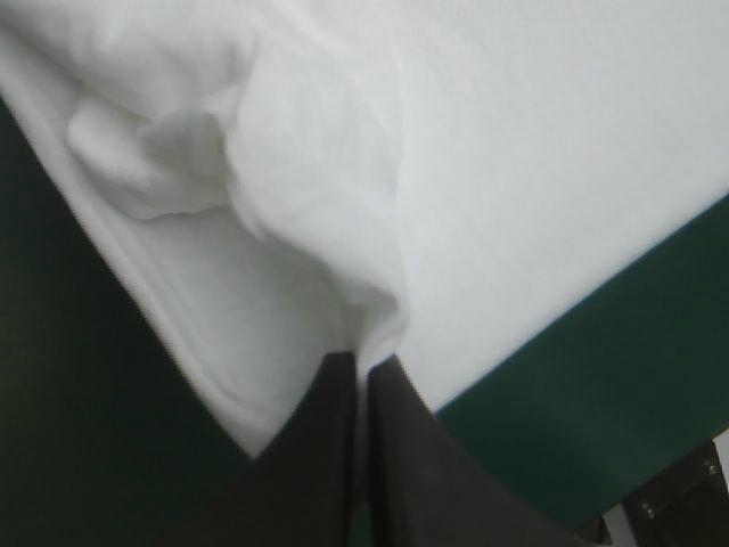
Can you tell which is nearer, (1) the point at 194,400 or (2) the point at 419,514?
(2) the point at 419,514

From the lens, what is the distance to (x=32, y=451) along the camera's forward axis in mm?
175

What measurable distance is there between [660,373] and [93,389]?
22.0 cm

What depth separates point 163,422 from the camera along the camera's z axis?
184mm

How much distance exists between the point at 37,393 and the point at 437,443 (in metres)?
0.14

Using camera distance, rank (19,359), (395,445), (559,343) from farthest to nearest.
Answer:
1. (559,343)
2. (19,359)
3. (395,445)

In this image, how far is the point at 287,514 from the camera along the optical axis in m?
0.06

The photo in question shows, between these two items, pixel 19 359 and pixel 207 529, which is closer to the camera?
pixel 207 529

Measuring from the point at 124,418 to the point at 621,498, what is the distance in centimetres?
20.9

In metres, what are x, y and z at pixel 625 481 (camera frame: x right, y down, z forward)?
(0.116, 0.103, 0.249)

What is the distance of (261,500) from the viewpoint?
0.07 m

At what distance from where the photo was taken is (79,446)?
17.9 cm

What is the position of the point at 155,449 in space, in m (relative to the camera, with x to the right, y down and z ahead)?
(-0.067, 0.067, 0.186)

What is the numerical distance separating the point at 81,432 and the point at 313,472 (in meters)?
0.14

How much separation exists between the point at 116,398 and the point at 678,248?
214 mm

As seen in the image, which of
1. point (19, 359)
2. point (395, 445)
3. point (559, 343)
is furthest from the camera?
point (559, 343)

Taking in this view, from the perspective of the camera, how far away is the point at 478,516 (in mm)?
64

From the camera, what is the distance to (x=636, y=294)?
22.8 centimetres

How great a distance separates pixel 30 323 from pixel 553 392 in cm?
18.8

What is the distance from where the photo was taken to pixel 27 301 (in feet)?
0.55

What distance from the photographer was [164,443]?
0.19 metres

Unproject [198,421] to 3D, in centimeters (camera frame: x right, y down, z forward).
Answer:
(-5.3, 5.8, 18.7)

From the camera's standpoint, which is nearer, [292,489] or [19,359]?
[292,489]
